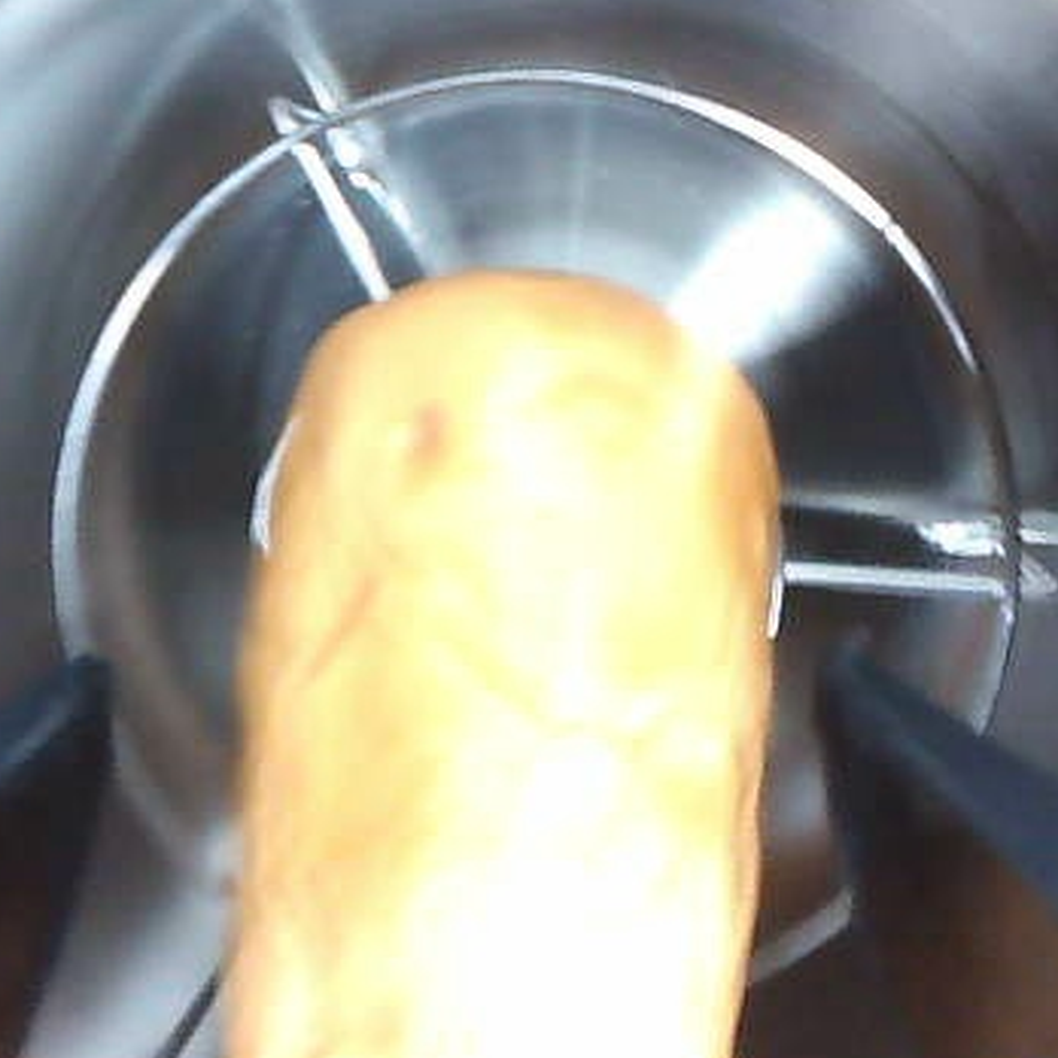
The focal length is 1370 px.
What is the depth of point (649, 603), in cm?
11.5
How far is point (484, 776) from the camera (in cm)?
10.9
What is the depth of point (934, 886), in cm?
9.8
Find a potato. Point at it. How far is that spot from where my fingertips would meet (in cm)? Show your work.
Where the fingertips would meet: pixel (473, 698), depth ≈ 12.3 cm
Potato: pixel (509, 649), depth ≈ 11.1 cm
Forward = object depth - fingertip depth = 11.1 - 12.3 = -1.2 cm
Right of the fingertips ≈ 0.3 cm
Down from the fingertips ≈ -0.7 cm
Straight-line distance = √(forward² + right² + down²) = √((-1.2)² + 0.3² + (-0.7)²) = 1.4 cm
